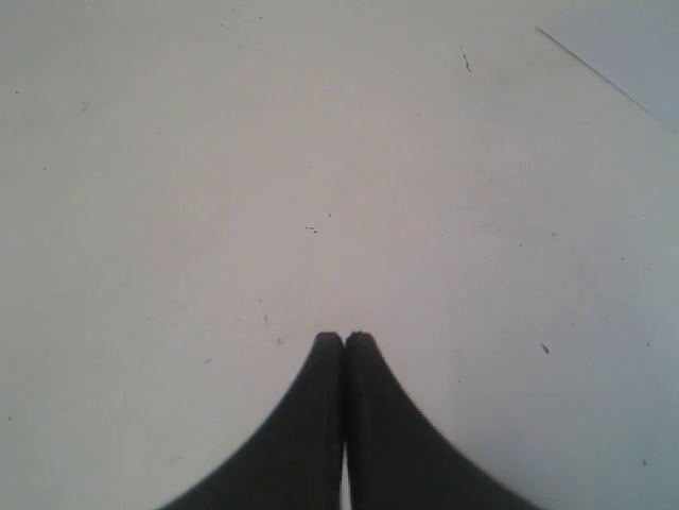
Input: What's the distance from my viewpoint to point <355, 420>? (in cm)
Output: about 8.6 centimeters
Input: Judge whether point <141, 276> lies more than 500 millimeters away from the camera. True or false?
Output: false
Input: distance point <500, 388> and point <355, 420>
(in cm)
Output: about 17.1 centimeters
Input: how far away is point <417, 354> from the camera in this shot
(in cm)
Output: about 25.2 centimeters
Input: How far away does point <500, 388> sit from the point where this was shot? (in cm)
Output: about 23.7 centimeters
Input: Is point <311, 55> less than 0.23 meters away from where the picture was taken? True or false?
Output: false
